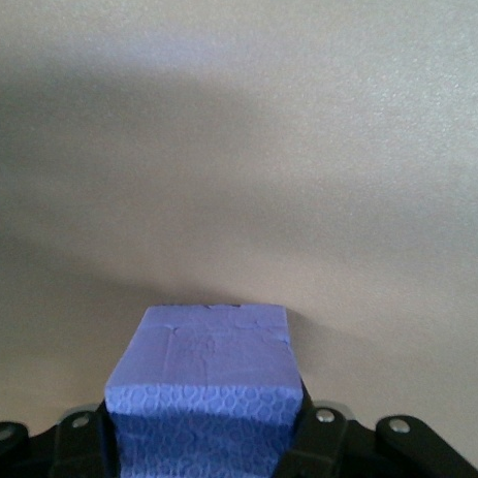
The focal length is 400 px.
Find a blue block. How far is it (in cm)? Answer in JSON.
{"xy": [205, 390], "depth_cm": 11.0}
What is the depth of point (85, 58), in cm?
14.2
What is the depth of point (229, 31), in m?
0.138
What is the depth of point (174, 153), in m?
0.151
